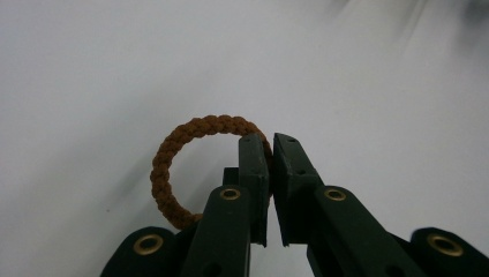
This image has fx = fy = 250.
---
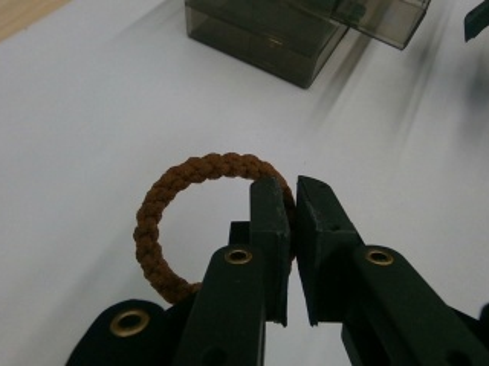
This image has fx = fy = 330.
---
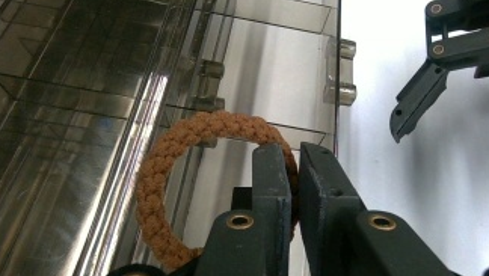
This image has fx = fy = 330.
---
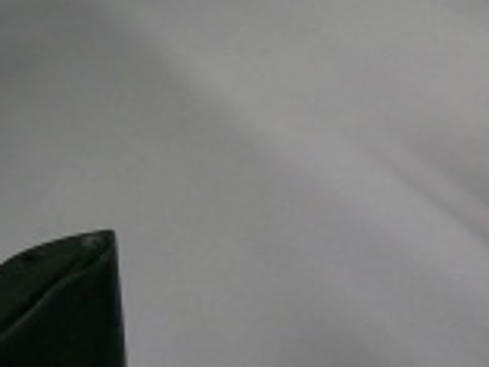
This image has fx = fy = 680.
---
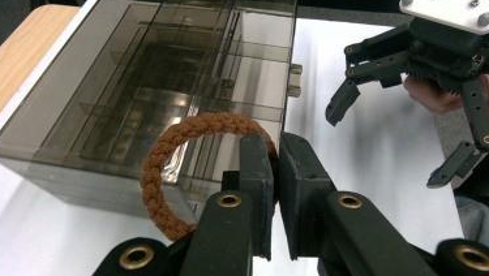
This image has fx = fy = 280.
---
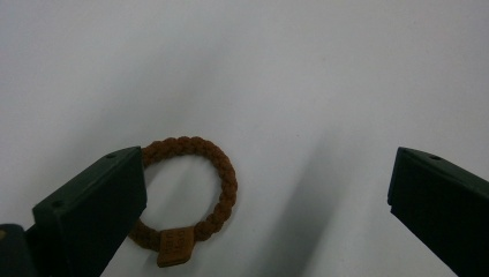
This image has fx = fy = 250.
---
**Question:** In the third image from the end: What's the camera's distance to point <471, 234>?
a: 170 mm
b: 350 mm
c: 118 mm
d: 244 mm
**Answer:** a

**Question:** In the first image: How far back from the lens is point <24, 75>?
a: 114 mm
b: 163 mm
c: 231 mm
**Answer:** b

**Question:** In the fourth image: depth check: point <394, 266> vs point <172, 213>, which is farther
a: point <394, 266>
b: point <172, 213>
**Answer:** b

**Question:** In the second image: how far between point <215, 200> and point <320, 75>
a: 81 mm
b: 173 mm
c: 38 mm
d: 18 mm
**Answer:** b

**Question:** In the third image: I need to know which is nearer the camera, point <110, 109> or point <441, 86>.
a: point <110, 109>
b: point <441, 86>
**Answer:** b

